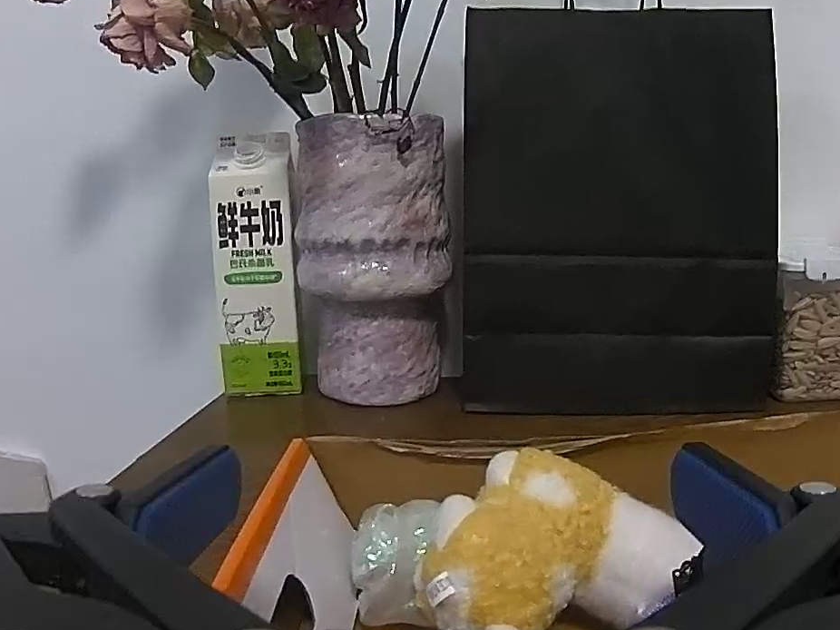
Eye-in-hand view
Query: If you widened the canvas to add room next to the white lid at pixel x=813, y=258 on the side away from the plush toy, which edge would you extend, left or right?
Result: right
Query: To widen the gap between the plush toy and the white lid by nudging only the white lid, which side of the white lid do you touch, right or left, in the camera's view?
Result: left
Query: Does the white lid fail to be farther from the lens than the plush toy?
Result: no
Query: Suppose the image is mirrored across its vertical midline. Is the milk carton at pixel x=248, y=172 then left or right of centre?
Result: right
Query: A curtain is lowered over the photo from its top edge. Which of the plush toy or the white lid gets covered first?
Result: the white lid
